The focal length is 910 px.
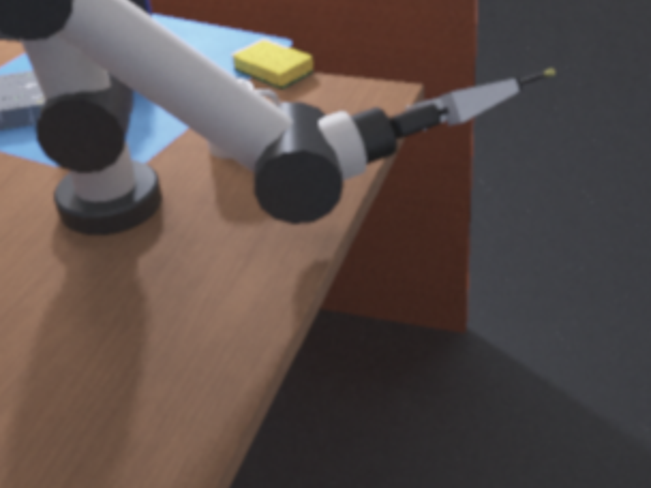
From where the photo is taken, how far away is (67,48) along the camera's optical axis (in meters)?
1.014

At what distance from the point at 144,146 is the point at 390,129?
41.7 cm

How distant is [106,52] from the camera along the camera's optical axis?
98.4 centimetres

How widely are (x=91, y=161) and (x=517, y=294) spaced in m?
1.429

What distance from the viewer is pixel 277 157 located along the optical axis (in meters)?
0.979

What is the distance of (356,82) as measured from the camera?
1.411 m

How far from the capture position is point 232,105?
99.6 cm

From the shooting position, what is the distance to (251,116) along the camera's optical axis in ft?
3.284

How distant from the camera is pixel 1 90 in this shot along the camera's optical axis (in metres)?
1.389

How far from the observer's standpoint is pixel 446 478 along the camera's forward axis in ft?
6.050

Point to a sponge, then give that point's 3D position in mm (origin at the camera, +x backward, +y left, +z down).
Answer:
(273, 65), at (-1410, 80, -276)

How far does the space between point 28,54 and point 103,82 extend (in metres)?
0.085

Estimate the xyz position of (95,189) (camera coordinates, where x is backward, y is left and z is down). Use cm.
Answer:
(-112.2, 27.8, -6.6)

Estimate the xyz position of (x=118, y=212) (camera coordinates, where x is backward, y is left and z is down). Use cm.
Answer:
(-111.7, 24.9, -3.8)
